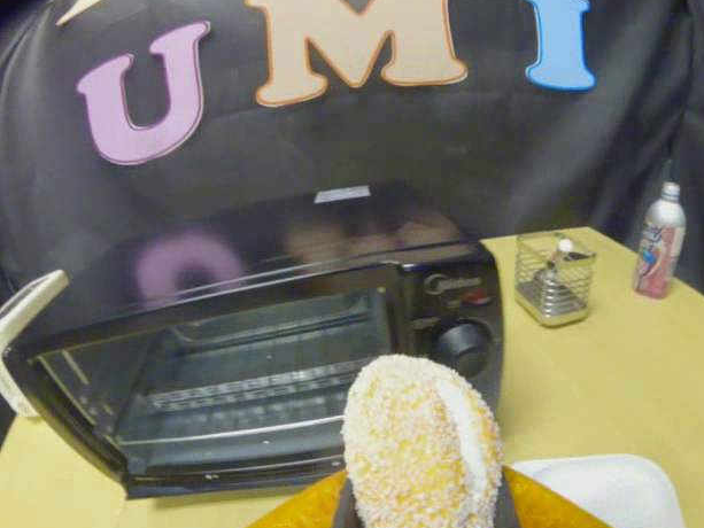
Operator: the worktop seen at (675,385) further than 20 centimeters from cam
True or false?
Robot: True
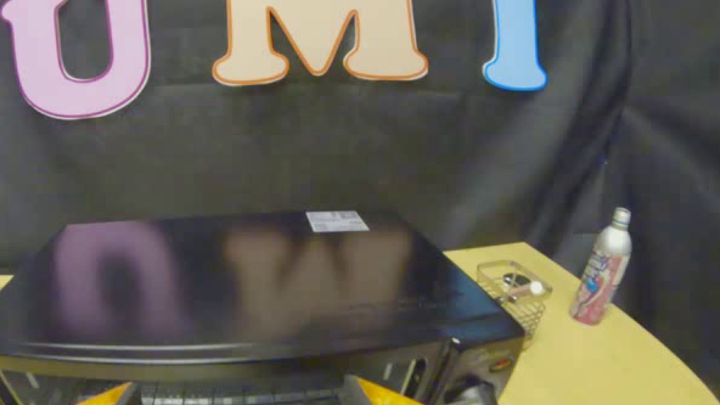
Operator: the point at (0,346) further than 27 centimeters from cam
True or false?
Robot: False
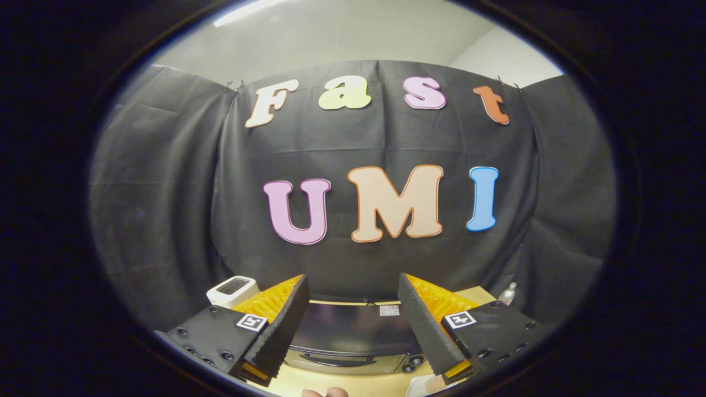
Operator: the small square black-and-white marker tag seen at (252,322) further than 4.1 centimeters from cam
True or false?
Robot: True
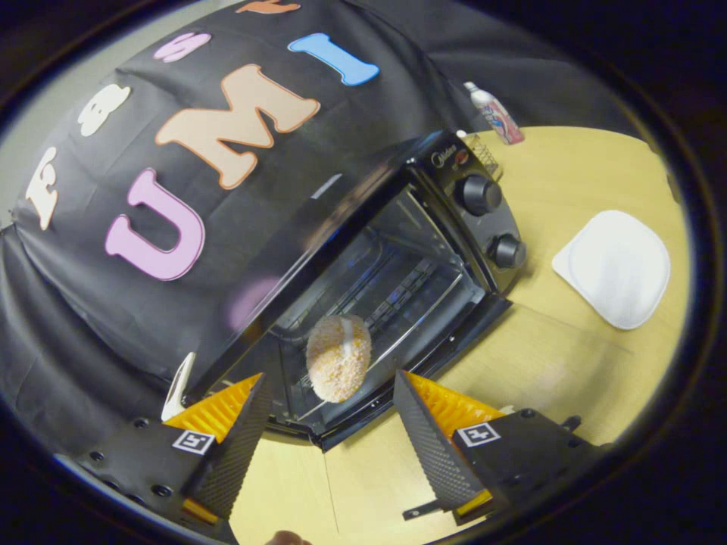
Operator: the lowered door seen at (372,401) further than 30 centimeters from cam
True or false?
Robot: False
